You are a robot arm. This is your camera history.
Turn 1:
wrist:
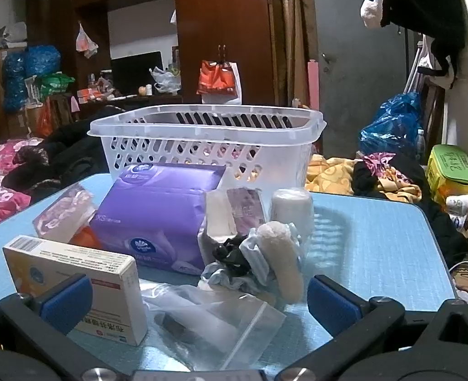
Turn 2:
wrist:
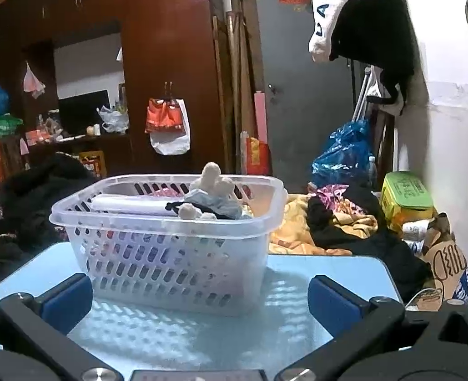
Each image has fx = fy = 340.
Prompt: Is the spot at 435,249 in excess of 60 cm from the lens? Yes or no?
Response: yes

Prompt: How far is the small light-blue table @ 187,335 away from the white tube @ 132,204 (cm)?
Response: 18.4 cm

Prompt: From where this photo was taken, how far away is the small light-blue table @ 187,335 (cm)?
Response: 35.6 cm

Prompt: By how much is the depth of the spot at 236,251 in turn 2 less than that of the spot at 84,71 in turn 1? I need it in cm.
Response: 275.2 cm

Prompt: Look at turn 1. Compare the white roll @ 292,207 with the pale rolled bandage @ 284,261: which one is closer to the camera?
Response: the pale rolled bandage

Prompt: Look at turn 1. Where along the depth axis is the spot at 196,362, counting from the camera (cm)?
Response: 21.2 cm

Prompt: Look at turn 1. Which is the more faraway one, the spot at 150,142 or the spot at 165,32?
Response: the spot at 165,32

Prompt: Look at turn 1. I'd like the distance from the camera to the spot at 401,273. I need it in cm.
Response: 31.4 cm

